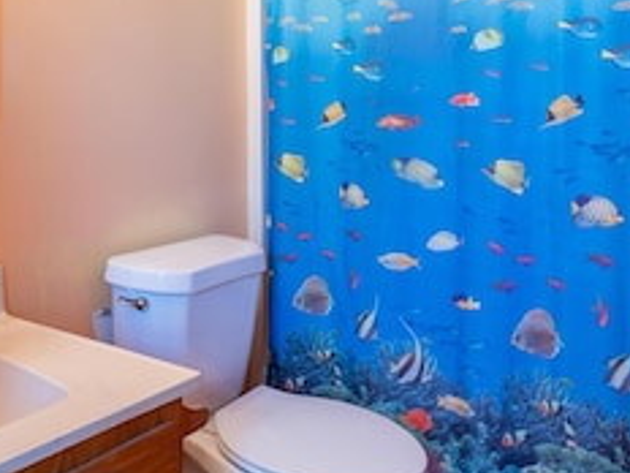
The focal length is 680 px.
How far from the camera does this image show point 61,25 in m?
1.37

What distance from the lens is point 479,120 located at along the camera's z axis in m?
1.69

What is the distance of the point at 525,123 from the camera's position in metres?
1.64

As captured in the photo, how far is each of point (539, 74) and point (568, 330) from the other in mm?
586

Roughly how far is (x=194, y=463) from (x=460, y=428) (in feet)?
2.21

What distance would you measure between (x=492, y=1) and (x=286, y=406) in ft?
3.55

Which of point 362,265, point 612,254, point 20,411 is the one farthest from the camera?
point 362,265

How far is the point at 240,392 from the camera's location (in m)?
1.82

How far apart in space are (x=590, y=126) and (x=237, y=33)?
965 millimetres

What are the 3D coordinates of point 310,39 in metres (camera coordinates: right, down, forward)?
(-0.02, -0.57, 1.87)

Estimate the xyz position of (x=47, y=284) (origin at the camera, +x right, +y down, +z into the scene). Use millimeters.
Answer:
(-573, 92, 1427)

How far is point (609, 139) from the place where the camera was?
1.56m

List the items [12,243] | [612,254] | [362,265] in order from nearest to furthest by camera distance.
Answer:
[12,243] < [612,254] < [362,265]

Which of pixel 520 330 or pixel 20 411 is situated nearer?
pixel 20 411

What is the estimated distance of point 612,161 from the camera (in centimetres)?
157

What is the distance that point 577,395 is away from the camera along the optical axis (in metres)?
1.70

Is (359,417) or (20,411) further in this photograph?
(359,417)

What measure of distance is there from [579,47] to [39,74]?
1.20 m

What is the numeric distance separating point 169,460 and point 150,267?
54 centimetres

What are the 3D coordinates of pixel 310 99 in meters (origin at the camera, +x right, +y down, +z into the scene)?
(-0.02, -0.40, 1.90)

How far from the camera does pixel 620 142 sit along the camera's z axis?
1551mm

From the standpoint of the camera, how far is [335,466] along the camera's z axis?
1.45 metres

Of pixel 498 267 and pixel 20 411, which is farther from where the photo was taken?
pixel 498 267
